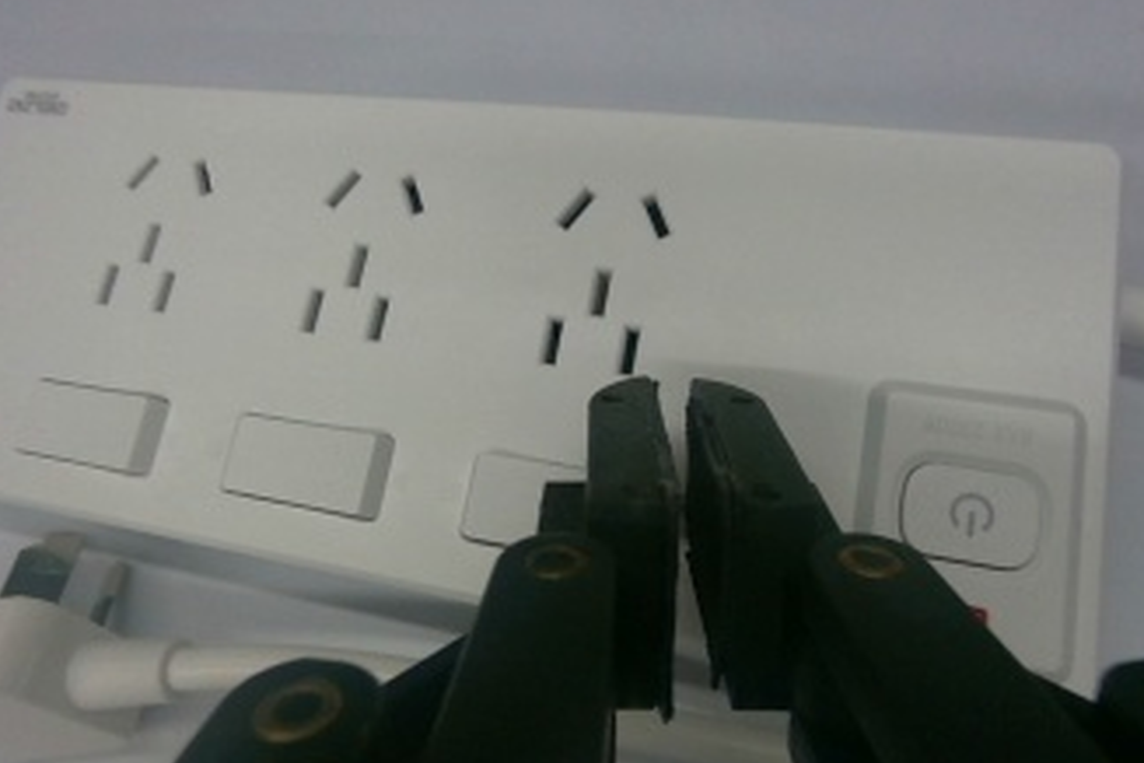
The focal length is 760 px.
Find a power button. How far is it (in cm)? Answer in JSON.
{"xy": [967, 509], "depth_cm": 10.4}
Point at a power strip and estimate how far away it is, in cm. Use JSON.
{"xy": [288, 306], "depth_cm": 13.3}
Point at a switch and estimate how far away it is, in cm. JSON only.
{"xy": [92, 425], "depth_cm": 13.5}
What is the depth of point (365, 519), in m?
0.120
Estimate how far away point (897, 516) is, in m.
0.106
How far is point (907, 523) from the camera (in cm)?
10.5
